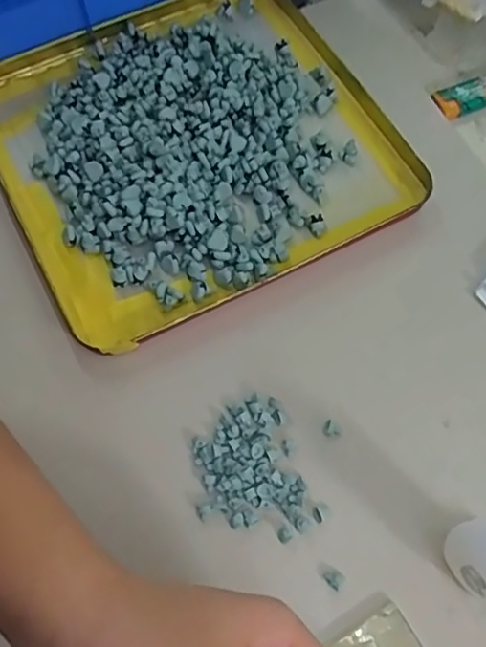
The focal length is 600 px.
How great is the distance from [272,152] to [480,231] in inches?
5.57

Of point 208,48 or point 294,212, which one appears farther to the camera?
point 208,48

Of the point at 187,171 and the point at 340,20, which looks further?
the point at 340,20

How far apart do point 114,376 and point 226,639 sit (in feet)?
0.566

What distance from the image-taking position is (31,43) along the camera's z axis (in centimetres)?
44.1

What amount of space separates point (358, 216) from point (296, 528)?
7.65 inches

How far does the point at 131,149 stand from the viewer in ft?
1.307

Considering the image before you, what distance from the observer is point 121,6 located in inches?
17.66

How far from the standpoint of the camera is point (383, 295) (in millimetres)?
355

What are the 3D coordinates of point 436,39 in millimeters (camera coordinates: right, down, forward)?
(144, -211, 461)

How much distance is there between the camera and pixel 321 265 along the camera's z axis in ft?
1.201

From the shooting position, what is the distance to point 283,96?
420 millimetres

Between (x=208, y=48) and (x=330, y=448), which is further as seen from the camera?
(x=208, y=48)

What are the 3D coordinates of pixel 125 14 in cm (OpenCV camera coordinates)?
(-8.6, -22.6, 45.8)

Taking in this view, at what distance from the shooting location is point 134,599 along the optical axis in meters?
0.214

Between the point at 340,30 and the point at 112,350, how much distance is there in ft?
1.003

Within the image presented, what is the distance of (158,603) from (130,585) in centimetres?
1.3

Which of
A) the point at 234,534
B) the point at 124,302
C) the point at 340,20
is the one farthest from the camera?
the point at 340,20

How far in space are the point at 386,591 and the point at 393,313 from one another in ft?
0.495

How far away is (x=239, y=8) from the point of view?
0.464 m

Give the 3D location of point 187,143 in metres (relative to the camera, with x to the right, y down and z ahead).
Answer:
(-0.037, -0.117, 0.402)

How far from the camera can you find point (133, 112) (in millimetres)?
418

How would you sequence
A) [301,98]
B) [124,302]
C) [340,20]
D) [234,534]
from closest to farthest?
1. [234,534]
2. [124,302]
3. [301,98]
4. [340,20]
